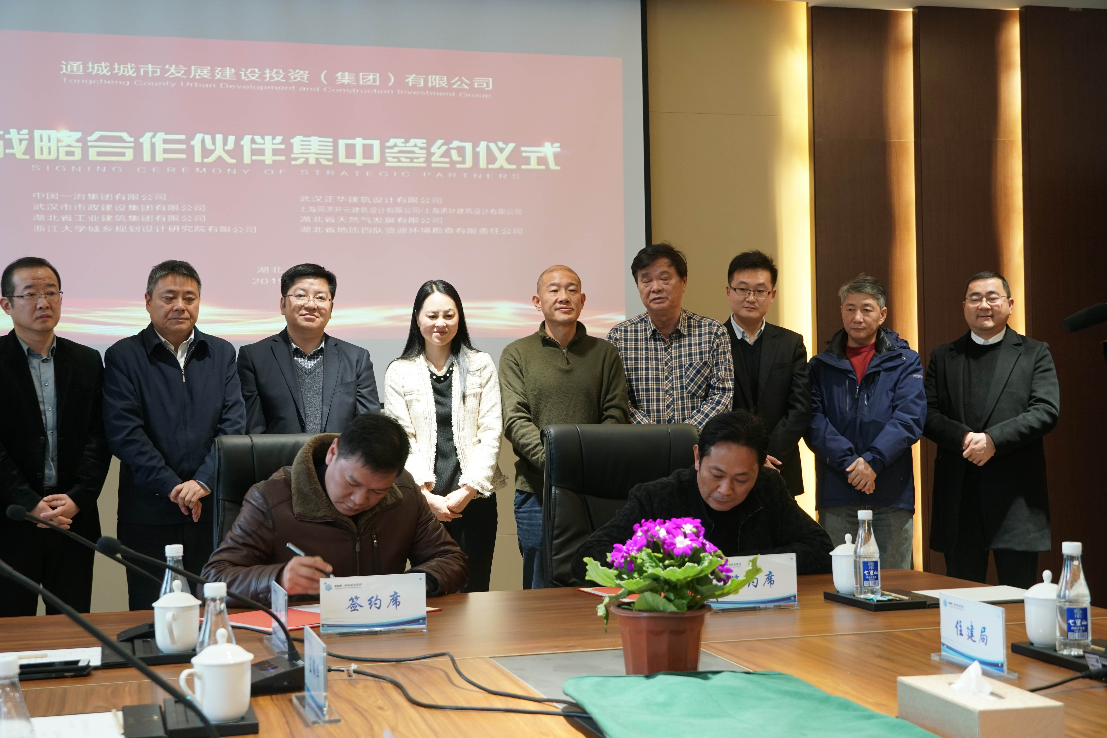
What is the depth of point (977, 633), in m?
2.594
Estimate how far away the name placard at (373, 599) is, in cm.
308.9
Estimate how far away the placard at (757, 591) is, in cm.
333.7
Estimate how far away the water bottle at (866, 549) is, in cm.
346.2
